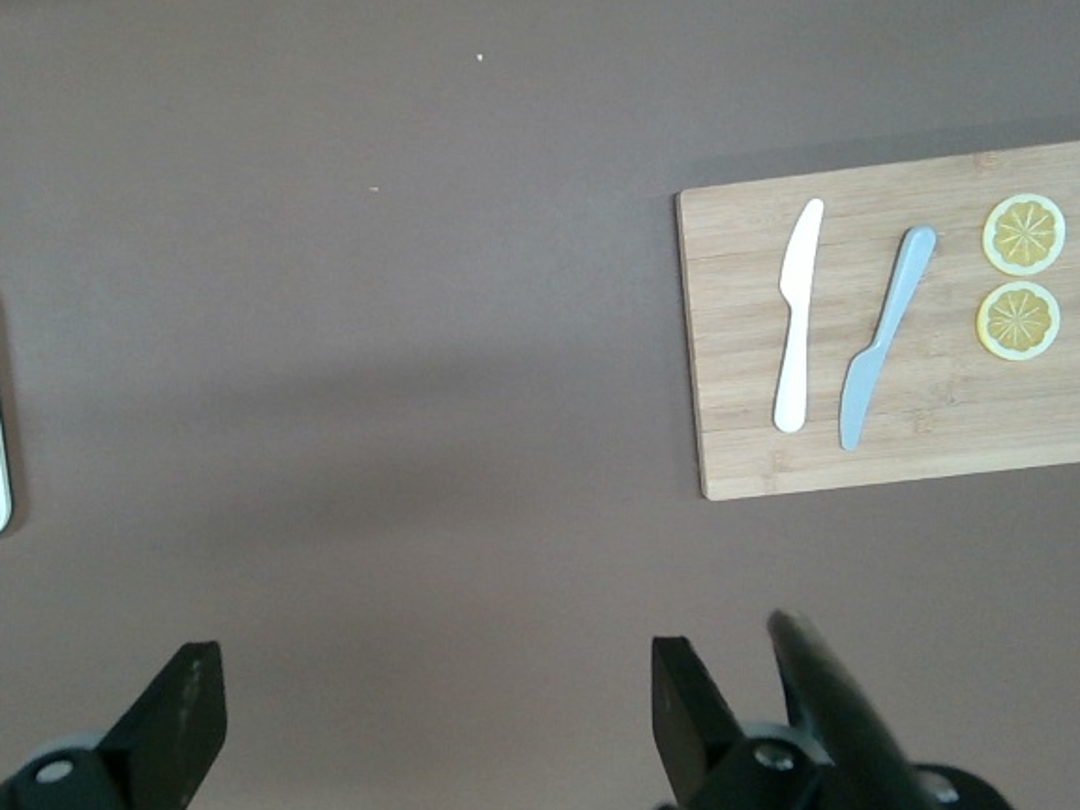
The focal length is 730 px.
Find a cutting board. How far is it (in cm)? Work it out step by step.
Position in the image: (957, 409)
Opposite edges: (875, 167), (907, 478)
Size in the image = sqrt((907 - 875)^2 + (478 - 167)^2) = 313 px
Actual size: about 23.7 cm
Depth = focal length * actual size / size in the image = 730 * 23.7 / 313 = 55.3 cm
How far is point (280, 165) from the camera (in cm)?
56.2
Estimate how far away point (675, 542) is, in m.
0.578
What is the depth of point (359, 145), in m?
0.558
